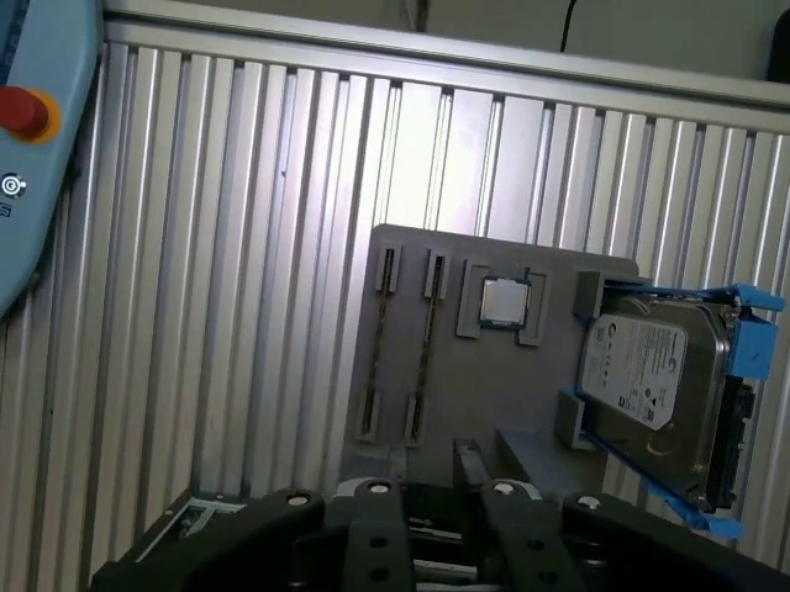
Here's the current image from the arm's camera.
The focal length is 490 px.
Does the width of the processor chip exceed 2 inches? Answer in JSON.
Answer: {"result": false}
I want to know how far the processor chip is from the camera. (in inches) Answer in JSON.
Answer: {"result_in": 14}
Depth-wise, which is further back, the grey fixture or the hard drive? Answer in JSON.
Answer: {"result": "grey fixture"}
